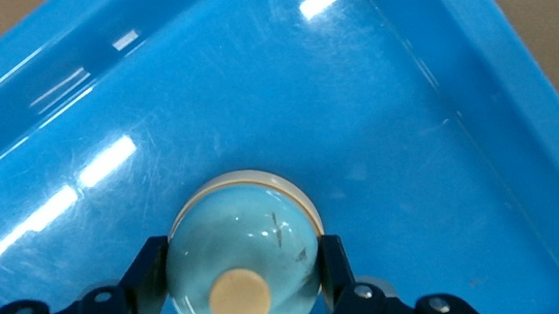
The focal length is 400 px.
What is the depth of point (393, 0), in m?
0.15
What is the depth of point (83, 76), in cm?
16.1
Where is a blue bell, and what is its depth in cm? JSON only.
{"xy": [244, 260], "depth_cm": 12.6}
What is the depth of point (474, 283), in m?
0.17
